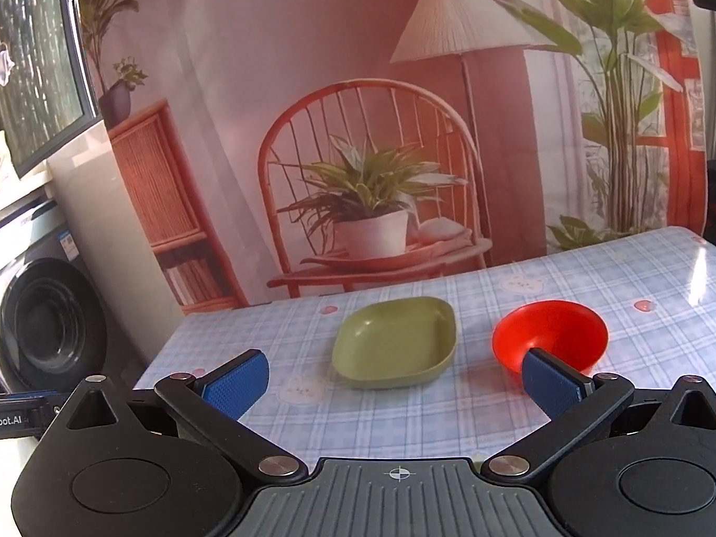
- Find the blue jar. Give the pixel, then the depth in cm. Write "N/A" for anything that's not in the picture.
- N/A
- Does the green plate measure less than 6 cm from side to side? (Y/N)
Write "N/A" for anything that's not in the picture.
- N
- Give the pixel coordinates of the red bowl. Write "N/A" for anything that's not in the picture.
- (549,336)
